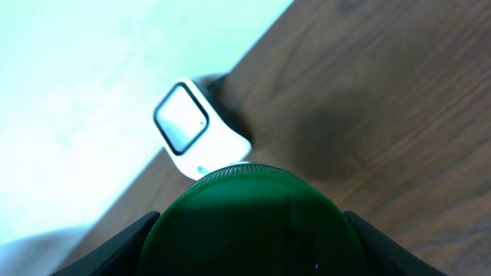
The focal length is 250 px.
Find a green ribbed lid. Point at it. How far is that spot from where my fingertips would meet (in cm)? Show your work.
Where the fingertips would meet: pixel (244, 226), depth ~ 9.5 cm
Green ribbed lid: pixel (251, 225), depth ~ 7.9 cm
Ahead = object depth - fingertip depth = 7.9 - 9.5 = -1.6 cm
Right of the fingertips ~ 0.2 cm
Down from the fingertips ~ -0.6 cm
Distance = sqrt(ahead**2 + right**2 + down**2) = sqrt((-1.6)**2 + 0.2**2 + (-0.6)**2) = 1.7 cm
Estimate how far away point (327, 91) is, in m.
0.289
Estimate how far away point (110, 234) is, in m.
0.497
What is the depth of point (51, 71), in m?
0.313
